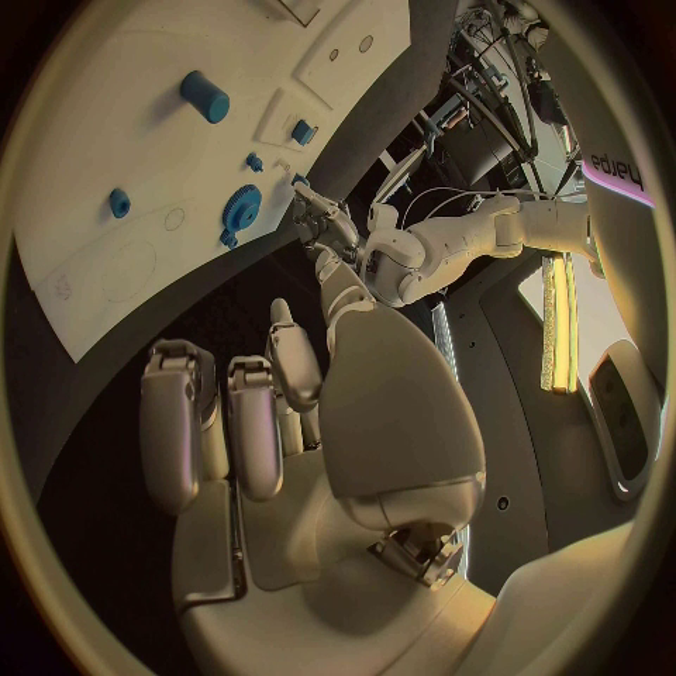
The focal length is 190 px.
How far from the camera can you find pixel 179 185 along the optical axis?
0.117 m

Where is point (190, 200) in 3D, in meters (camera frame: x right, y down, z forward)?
(-0.146, -0.113, 0.143)

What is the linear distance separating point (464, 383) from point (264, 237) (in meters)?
2.048

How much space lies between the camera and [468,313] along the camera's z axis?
2.183 m

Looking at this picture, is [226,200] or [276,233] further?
[276,233]

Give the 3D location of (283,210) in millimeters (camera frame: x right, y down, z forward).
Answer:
(-102, -213, 355)

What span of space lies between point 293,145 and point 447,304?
120.90 inches

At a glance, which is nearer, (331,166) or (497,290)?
(331,166)

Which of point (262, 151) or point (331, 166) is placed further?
point (331, 166)

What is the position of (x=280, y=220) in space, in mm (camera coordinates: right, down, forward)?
(-116, -211, 386)

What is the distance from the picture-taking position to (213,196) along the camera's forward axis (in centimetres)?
16.8

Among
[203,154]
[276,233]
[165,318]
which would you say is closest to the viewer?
[203,154]

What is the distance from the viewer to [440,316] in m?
2.630

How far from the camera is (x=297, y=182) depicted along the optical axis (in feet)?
0.889

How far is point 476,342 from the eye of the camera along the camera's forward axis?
1822 millimetres

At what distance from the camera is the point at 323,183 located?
1.359 ft

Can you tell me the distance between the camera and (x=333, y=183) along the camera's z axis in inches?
18.35

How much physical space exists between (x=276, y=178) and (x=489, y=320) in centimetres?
251.7

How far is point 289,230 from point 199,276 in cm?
28.7

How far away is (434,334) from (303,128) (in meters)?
2.792

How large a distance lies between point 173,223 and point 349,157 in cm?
42.5

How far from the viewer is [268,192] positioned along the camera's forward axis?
0.259m

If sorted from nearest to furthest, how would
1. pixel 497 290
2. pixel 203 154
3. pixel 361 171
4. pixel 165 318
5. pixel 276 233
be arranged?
pixel 203 154 < pixel 165 318 < pixel 276 233 < pixel 361 171 < pixel 497 290
